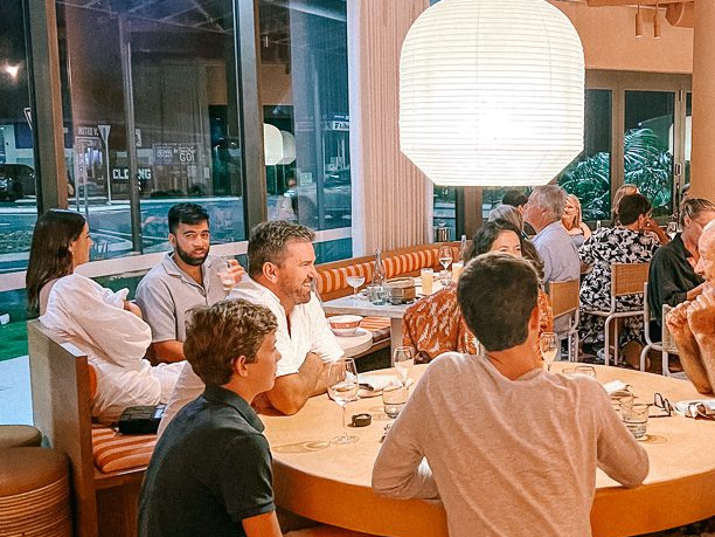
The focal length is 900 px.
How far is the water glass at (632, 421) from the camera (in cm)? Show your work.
Edges: (637, 398), (637, 440)
Physical span ~ 13.2 cm
Apparent span = 440 - 398 = 42 px
Depth = focal length * physical span / apparent span = 900 * 13.2 / 42 = 282.9 cm
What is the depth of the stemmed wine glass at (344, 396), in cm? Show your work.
Edges: (345, 360), (345, 443)
Physical span ~ 29.6 cm
Apparent span = 443 - 360 = 83 px
Depth = focal length * physical span / apparent span = 900 * 29.6 / 83 = 321.0 cm
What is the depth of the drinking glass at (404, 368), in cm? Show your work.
Edges: (404, 346), (404, 386)
Physical span ~ 15.4 cm
Apparent span = 386 - 346 = 40 px
Depth = focal length * physical span / apparent span = 900 * 15.4 / 40 = 346.5 cm
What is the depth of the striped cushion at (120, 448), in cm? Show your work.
Edges: (91, 440), (156, 440)
Physical span ~ 28.1 cm
Apparent span = 156 - 91 = 65 px
Depth = focal length * physical span / apparent span = 900 * 28.1 / 65 = 389.1 cm
